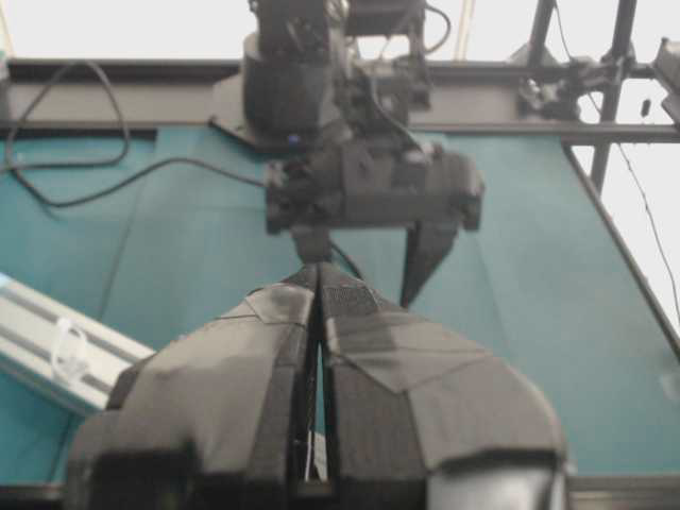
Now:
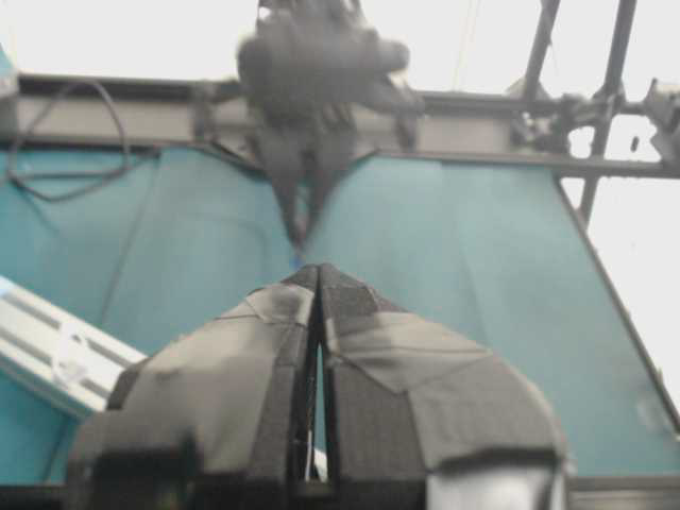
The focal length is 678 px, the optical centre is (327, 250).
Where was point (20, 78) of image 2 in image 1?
[11, 63]
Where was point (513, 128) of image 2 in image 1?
[520, 95]
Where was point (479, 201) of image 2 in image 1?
[488, 173]
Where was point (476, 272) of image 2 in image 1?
[487, 246]
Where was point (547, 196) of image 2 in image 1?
[558, 164]
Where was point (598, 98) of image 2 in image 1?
[607, 61]
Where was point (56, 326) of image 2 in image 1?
[54, 321]
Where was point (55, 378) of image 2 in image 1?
[55, 375]
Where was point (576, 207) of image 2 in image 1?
[588, 174]
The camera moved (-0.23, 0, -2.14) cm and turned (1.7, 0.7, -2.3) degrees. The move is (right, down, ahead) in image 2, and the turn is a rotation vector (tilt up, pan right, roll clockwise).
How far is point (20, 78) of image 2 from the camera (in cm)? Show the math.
In image 1: (11, 63)
Lens distortion: small
With the camera's turn undone = (11, 63) rotated by (-1.7, -0.7, 2.3) degrees = (11, 71)
Disparity in x = 11 - 20 = -9 px, too small to triangulate
Depth by eye ≈ 89.0 cm
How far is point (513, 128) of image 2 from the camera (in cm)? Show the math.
In image 1: (520, 95)
Lens distortion: small
With the camera's turn undone = (520, 95) rotated by (-1.7, -0.7, 2.3) degrees = (516, 124)
Disparity in y = 124 - 128 = -4 px, too small to triangulate
Depth by eye ≈ 89.4 cm
